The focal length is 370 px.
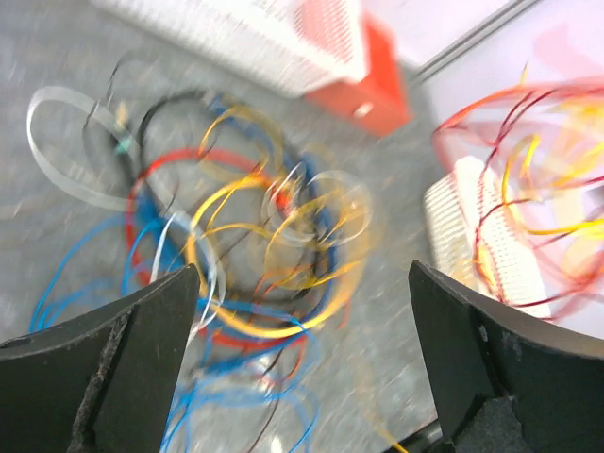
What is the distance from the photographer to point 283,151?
486 mm

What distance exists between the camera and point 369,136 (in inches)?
25.56

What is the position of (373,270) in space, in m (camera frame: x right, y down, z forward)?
(0.094, 0.061, 0.530)

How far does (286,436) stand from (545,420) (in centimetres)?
34.2

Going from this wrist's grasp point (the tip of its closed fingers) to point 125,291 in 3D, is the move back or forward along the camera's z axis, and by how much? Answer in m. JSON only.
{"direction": "forward", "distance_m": 0.158}

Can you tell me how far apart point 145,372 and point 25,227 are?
0.247m

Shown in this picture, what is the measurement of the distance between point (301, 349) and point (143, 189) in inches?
9.04

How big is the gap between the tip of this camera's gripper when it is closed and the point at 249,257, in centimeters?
25.6

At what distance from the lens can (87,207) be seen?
1.018ft

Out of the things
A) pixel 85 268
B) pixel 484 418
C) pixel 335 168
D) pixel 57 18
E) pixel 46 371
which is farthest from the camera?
pixel 335 168

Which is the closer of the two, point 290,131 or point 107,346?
point 107,346

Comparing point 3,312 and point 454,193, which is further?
point 454,193

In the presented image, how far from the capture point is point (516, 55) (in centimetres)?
77.8

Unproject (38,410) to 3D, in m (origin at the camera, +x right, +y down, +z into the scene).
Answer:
(-0.045, 0.031, 0.061)

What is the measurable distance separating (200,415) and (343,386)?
0.571 feet

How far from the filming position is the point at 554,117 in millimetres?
724

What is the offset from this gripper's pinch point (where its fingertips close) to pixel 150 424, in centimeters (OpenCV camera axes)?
(-4.3, 3.7, -4.6)

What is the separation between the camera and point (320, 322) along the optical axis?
1.412 ft

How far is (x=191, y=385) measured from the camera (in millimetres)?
314

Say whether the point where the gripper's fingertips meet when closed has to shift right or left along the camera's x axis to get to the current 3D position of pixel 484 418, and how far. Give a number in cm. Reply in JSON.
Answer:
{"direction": "right", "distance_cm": 4.4}

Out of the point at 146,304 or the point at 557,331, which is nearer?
the point at 557,331

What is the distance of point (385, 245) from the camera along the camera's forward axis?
1.867 feet

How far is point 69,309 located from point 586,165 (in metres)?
0.828

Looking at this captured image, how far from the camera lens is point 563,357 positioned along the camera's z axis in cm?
6.1

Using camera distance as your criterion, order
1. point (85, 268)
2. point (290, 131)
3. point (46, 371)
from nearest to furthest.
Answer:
point (46, 371) → point (85, 268) → point (290, 131)

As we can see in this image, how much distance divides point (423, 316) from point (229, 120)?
0.375 m

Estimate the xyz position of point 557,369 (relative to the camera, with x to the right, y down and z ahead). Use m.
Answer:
(0.042, 0.024, 0.062)
